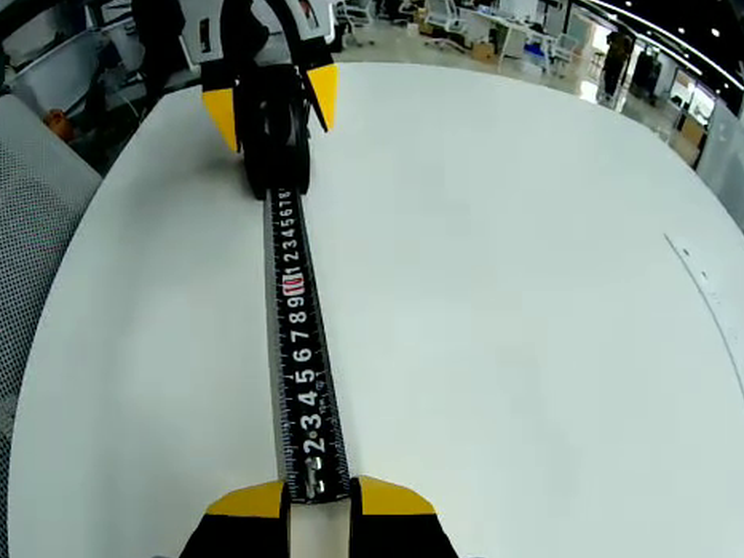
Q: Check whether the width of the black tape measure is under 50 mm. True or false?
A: true
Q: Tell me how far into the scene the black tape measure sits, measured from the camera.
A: 117 mm
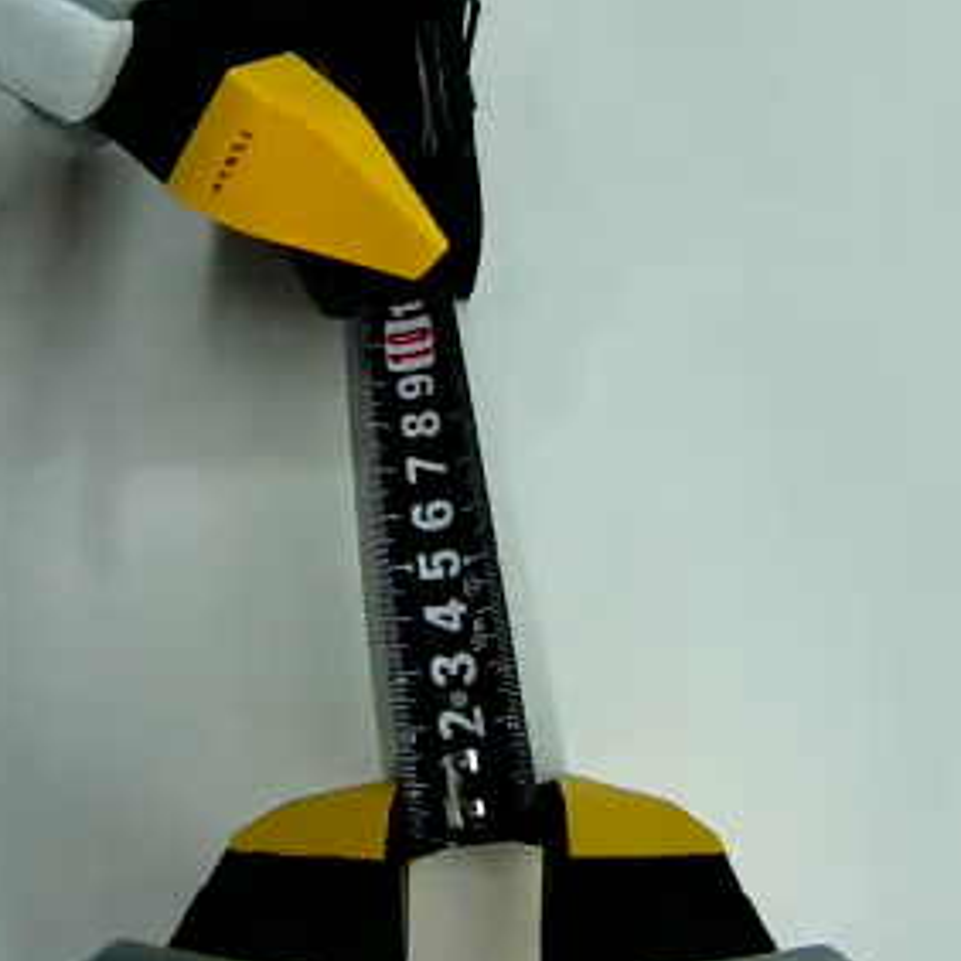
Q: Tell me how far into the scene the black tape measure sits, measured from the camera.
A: 105 mm
